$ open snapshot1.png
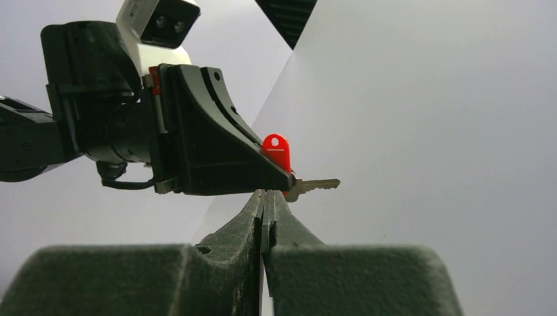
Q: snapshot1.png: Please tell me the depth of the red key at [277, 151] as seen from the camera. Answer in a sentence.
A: The range from the camera to the red key at [277, 151] is 8.6 in.
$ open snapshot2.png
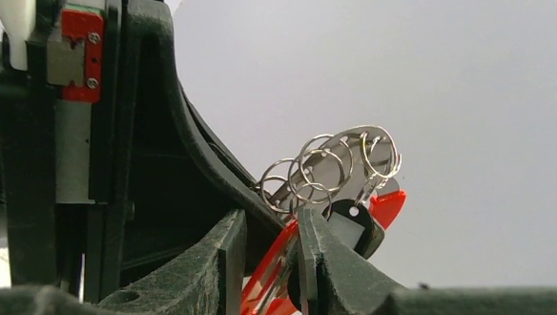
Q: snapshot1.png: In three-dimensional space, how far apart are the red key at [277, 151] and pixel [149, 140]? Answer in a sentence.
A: The vector from the red key at [277, 151] to pixel [149, 140] has a length of 3.9 in.
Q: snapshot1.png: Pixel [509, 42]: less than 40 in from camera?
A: yes
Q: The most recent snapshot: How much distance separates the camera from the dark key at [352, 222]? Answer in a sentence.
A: Measured from the camera, the dark key at [352, 222] is 6.4 in away.
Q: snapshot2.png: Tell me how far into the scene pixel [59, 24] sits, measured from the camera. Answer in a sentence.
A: The distance between the lens and pixel [59, 24] is 3.3 in.
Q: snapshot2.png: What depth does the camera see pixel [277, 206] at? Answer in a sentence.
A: Pixel [277, 206] sits 6.4 in from the camera.
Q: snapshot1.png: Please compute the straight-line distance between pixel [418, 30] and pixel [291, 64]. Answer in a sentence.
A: Pixel [418, 30] and pixel [291, 64] are 16.1 in apart.
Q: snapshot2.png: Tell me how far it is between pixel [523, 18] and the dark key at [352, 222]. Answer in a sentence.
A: The dark key at [352, 222] lies at a distance from pixel [523, 18] of about 26.5 in.
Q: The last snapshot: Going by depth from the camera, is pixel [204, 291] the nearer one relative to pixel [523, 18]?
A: yes
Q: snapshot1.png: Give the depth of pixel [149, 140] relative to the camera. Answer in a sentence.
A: The z-distance from the camera to pixel [149, 140] is 8.5 in.
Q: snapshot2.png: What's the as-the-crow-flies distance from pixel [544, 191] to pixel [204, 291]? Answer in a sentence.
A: The distance separating pixel [544, 191] and pixel [204, 291] is roughly 28.1 in.
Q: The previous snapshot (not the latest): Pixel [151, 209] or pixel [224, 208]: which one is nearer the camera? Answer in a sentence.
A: Weighing pixel [151, 209] against pixel [224, 208] for camera distance, the nearer is pixel [151, 209].
